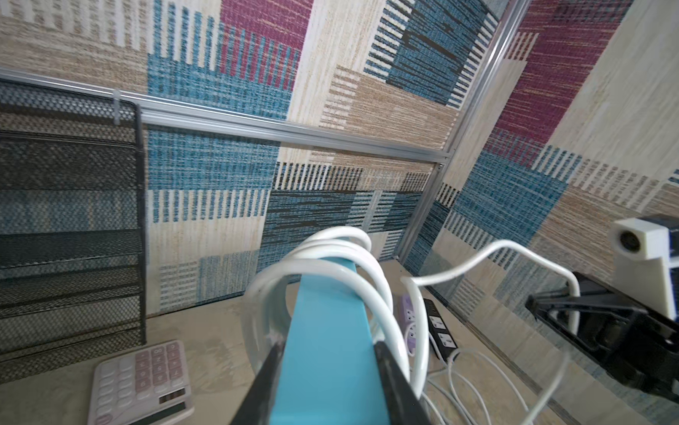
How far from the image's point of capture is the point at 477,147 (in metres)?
0.765

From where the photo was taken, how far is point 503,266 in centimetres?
72.7

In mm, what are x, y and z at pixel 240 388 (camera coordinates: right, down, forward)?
(-168, 279, 433)

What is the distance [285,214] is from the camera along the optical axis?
22.54 inches

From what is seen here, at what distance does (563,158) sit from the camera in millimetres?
618

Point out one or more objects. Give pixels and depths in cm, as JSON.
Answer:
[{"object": "calculator", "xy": [141, 384], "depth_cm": 37.8}]

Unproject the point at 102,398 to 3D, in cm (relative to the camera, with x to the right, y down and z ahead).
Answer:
(-33.2, 24.4, 35.0)

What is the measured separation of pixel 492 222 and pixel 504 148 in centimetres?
19.2

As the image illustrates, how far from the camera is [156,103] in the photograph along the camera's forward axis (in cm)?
30.0

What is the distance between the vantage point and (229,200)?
0.470 m

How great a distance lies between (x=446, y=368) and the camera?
1.980 feet

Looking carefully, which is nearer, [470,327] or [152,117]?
[152,117]

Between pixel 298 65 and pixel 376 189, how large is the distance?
0.391 meters

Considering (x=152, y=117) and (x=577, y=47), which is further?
(x=577, y=47)

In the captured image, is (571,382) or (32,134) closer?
(32,134)

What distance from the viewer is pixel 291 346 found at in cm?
9.0

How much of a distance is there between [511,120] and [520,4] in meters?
0.267

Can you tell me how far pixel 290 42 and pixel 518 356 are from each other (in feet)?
2.906
